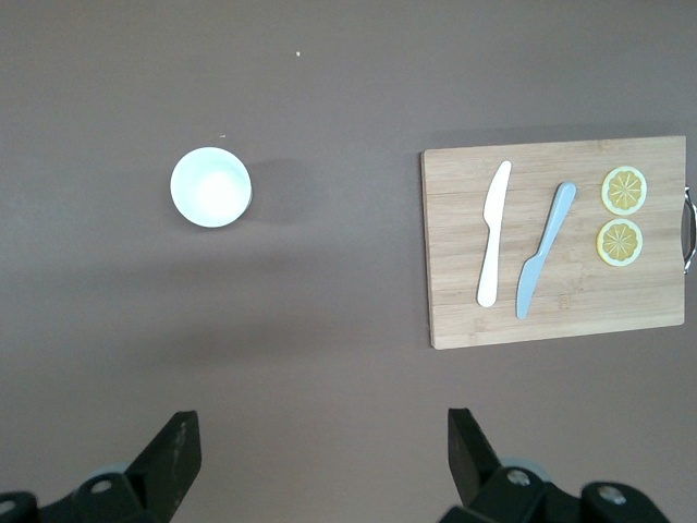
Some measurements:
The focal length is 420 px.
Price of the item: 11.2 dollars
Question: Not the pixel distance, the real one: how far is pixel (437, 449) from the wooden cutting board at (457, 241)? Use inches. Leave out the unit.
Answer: 10.5

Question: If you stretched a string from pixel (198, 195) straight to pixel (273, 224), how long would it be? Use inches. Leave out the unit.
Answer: 3.5

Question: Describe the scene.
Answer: A wooden cutting board with a metal handle lies on a plain grey surface, holding two plastic-looking knives and two lemon slices. A small white round bowl sits by itself to the left. Two black gripper fingers reach in from the bottom edge.

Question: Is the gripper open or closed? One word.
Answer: Open

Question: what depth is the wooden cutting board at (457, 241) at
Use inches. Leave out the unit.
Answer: 19.7

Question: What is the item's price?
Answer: The item's price is 11.2 dollars.

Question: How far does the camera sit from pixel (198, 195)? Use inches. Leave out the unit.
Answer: 18.0

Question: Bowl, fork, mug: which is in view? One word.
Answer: Bowl

